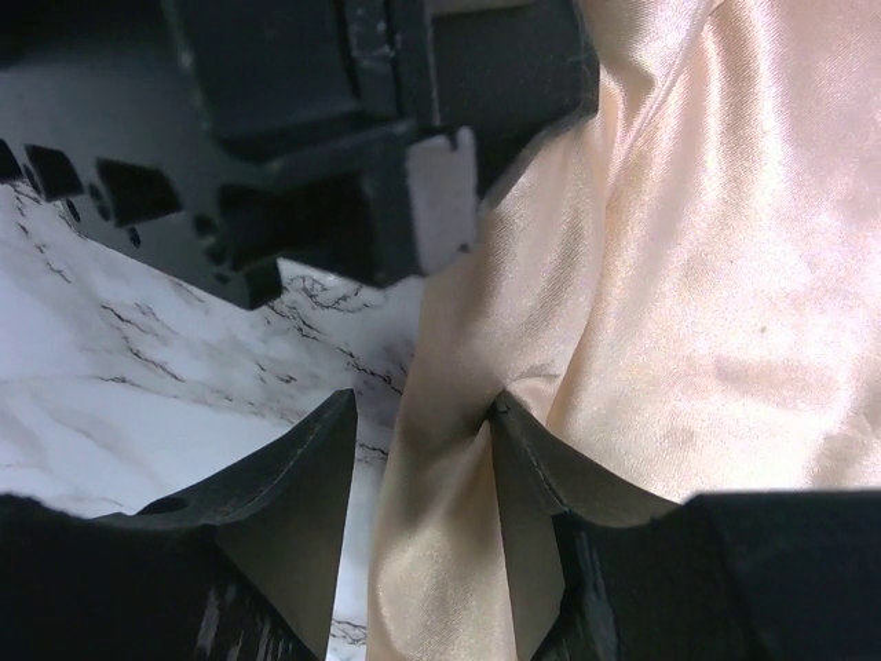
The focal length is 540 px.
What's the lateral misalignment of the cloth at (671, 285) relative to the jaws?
Right 0.068 meters.
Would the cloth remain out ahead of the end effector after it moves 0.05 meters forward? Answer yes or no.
No.
